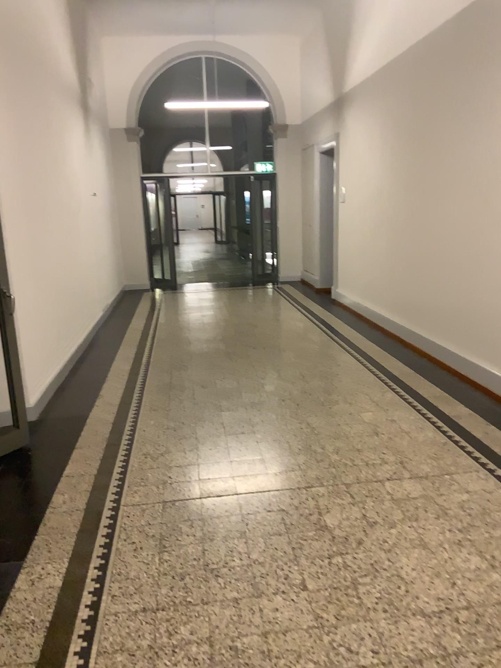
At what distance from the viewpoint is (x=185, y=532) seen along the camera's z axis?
2652 mm

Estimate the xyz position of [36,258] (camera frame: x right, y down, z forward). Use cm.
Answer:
(-171, -55, 444)

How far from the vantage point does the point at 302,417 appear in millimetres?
4004

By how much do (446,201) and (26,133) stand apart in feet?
11.5

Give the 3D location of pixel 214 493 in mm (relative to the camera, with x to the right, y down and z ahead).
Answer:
(-192, 904, 3000)

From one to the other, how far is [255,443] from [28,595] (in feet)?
5.54

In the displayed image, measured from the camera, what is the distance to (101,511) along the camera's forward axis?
9.34 ft

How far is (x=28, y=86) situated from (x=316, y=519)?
13.0 ft

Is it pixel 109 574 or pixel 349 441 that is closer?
pixel 109 574

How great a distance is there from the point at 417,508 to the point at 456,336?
2.37 meters

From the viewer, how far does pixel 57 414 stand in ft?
13.8

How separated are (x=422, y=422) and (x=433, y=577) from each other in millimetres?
1650

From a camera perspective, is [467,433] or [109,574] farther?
[467,433]

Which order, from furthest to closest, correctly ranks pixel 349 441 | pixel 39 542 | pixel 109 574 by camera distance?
pixel 349 441, pixel 39 542, pixel 109 574

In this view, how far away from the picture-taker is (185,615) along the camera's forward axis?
83.2 inches

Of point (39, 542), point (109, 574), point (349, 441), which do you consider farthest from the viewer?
point (349, 441)

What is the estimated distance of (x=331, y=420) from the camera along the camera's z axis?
155 inches

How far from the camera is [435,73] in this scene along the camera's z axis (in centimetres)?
491

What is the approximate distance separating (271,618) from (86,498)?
1.33 m

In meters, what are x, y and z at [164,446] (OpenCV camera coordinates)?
(-0.56, 0.78, 3.61)

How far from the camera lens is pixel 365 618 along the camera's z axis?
6.77 feet

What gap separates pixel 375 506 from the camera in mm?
2814
